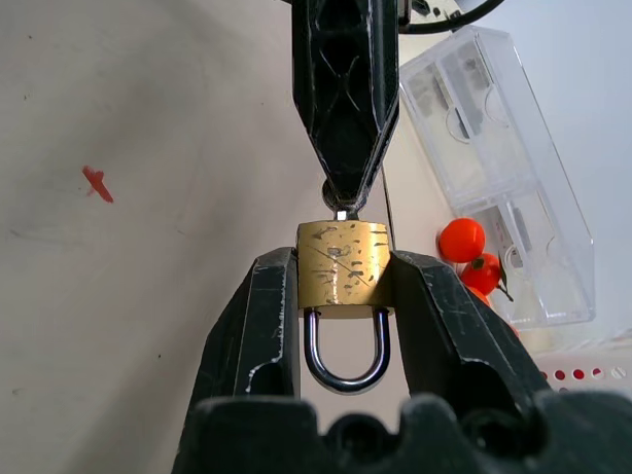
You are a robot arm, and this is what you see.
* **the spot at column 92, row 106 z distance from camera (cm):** 16.0
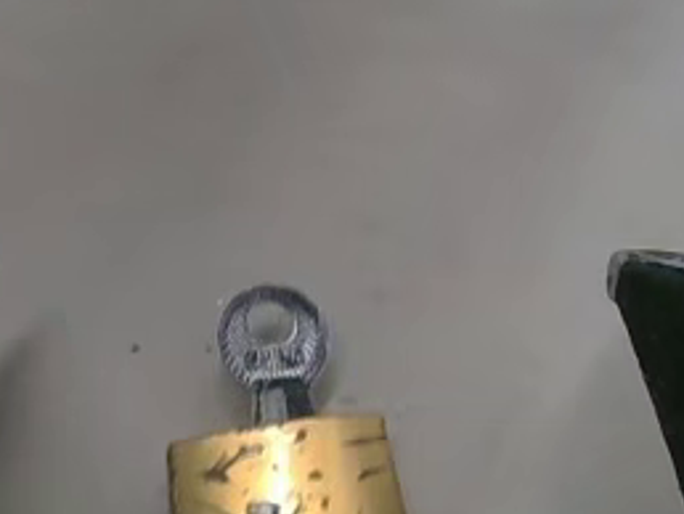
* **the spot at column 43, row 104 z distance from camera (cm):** 12.6
